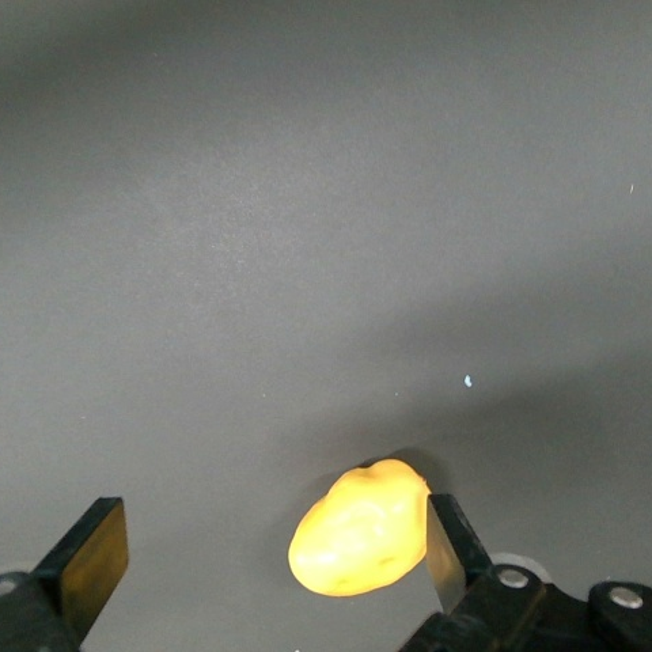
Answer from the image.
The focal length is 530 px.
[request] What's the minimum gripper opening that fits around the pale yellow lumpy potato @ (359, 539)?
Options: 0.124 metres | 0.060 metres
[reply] 0.060 metres
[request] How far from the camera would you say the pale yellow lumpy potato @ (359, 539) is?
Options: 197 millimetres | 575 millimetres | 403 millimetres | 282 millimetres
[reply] 282 millimetres
